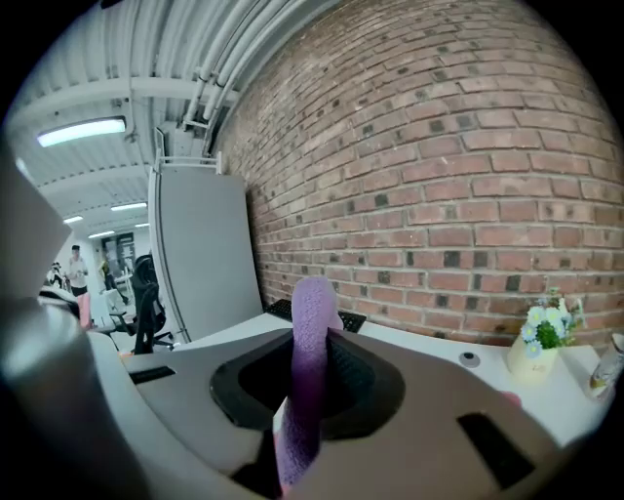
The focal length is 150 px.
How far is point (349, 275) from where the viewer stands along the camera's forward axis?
1.706ft

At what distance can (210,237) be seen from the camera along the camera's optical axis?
0.70m

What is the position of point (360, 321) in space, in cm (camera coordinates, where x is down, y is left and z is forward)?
(22.0, -16.0, 44.6)

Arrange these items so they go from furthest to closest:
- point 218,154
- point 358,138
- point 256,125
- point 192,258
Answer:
point 218,154
point 256,125
point 192,258
point 358,138

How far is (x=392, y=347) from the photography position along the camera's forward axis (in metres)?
0.07

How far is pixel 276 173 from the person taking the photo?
70.7 cm

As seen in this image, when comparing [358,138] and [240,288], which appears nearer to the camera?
[358,138]

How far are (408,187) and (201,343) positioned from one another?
32.71 inches

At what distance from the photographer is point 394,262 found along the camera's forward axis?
40.3 centimetres

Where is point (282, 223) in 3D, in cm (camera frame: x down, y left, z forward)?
(-16.3, 15.2, 74.2)

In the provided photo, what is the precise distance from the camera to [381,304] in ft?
1.48

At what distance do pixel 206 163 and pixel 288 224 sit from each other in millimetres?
1258

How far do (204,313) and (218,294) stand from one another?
13.6cm

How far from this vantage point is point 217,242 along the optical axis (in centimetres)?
73.5

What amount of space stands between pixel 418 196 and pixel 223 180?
944 mm

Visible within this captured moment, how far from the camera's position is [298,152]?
1.896 feet

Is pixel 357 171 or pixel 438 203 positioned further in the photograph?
pixel 357 171

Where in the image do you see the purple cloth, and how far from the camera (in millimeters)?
(309, 333), 87 millimeters
